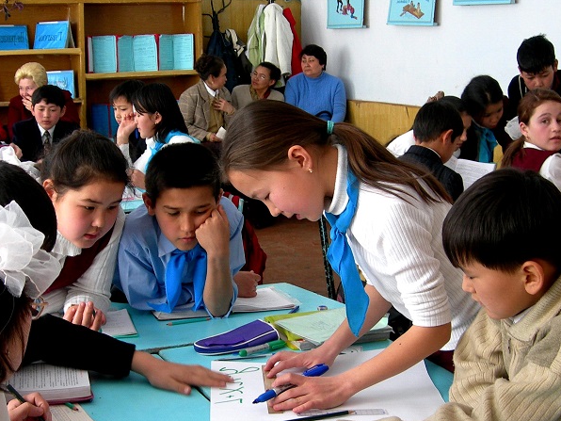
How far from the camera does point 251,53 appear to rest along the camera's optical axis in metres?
7.28

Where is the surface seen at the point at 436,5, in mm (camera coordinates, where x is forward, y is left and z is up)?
(5756, -1072, 1414)

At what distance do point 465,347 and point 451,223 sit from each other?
0.85 ft

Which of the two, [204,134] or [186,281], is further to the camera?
[204,134]

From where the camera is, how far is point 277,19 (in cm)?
710

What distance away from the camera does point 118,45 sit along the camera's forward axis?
6.80 metres

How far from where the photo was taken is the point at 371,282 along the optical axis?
1.74m

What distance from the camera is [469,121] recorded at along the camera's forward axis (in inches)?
165

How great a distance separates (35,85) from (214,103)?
58.4 inches

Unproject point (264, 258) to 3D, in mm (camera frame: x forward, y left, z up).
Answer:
(2838, 58, -168)

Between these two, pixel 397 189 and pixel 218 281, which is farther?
pixel 218 281

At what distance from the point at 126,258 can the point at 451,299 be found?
0.88m

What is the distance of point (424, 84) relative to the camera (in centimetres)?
598

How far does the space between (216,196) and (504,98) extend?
279 centimetres

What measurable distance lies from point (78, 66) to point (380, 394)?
5.77 m

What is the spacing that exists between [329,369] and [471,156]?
2.93 m

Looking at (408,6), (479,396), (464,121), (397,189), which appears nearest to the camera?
(479,396)

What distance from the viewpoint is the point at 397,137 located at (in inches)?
156

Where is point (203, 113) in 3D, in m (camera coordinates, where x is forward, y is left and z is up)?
(6.62, 0.62, 0.79)

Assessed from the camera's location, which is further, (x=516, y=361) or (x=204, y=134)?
(x=204, y=134)

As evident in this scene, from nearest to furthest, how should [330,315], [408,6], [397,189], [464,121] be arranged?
1. [397,189]
2. [330,315]
3. [464,121]
4. [408,6]

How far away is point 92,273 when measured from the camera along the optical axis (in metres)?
2.09

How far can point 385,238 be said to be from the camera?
151 centimetres
